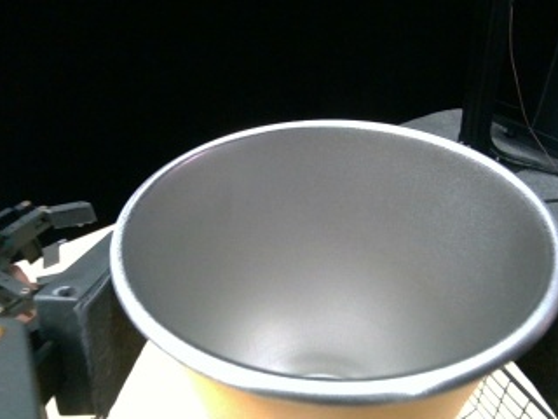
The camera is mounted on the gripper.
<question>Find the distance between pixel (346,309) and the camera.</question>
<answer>12.2 centimeters.</answer>
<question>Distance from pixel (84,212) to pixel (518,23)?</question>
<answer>146.7 centimeters.</answer>
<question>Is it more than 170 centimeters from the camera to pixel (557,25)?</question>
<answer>Nope.</answer>
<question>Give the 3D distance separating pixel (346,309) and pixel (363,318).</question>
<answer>0.6 centimeters.</answer>
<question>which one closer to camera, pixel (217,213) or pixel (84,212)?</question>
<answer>Pixel (217,213).</answer>
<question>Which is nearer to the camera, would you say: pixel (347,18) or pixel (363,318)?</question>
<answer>Pixel (363,318).</answer>
